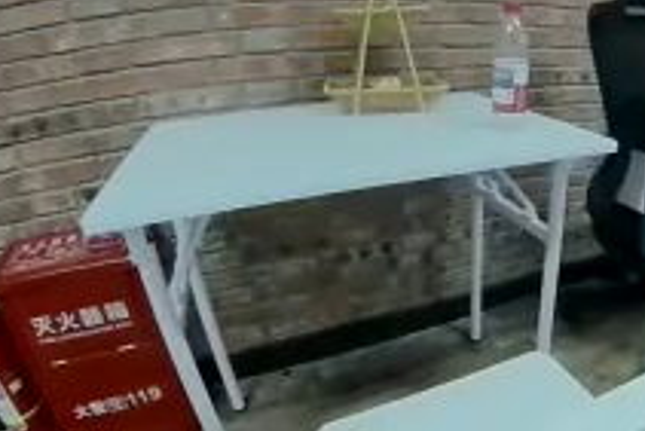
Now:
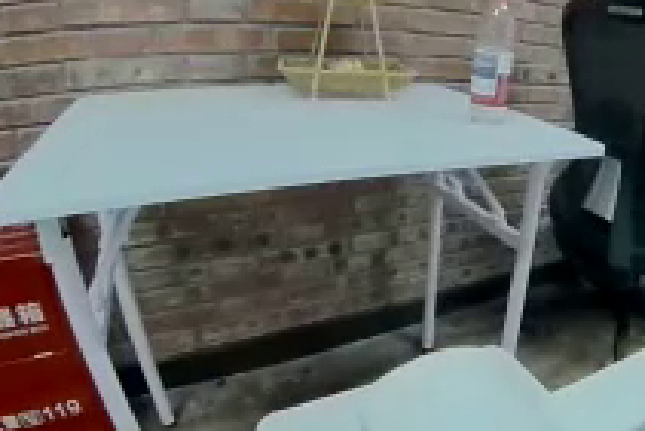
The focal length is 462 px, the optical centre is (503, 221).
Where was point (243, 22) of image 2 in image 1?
[291, 51]
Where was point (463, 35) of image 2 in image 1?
[492, 46]
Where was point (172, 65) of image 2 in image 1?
[232, 92]
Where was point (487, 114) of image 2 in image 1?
[509, 120]
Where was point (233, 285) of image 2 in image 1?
[296, 284]
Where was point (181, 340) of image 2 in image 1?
[251, 335]
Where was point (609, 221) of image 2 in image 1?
[641, 213]
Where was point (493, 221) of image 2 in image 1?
[527, 218]
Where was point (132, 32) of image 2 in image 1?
[196, 65]
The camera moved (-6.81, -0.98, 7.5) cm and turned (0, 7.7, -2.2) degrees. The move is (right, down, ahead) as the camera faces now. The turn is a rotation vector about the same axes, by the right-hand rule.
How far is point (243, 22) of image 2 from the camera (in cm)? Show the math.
In image 1: (291, 51)
Lens distortion: too large to triangulate
Depth by eye ≈ 84.1 cm
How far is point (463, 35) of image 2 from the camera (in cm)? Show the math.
In image 1: (492, 46)
Lens distortion: too large to triangulate
Depth by eye ≈ 116.1 cm
